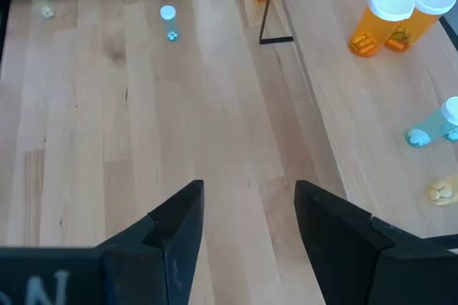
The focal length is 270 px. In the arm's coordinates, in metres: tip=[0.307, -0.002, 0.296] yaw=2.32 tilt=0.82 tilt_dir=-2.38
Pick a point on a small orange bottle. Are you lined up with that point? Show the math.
Small orange bottle: at (377, 25)
Where the gripper would land, going straight down: (230, 259)
Gap right in the picture ≈ 0.166 m
Gap up in the picture ≈ 0.232 m
Picture right, in the arm's axes = (cos(yaw), sin(yaw)) = (cos(2.32), sin(2.32)) = (-0.681, 0.732)
Picture up, in the arm's axes = (-sin(yaw), cos(yaw)) = (-0.732, -0.681)
Move = gap right × picture right + gap up × picture up = 0.166 × (-0.681, 0.732) + 0.232 × (-0.732, -0.681) = (-0.283, -0.036) m
New position = tip + move = (0.307, -0.002) + (-0.283, -0.036) = (0.024, -0.038) m
Length of the move = √((-0.283)² + (-0.036)²) = 0.285 m
Lined up (within 0.02 m)? 0.285 ≥ 0.02, so no
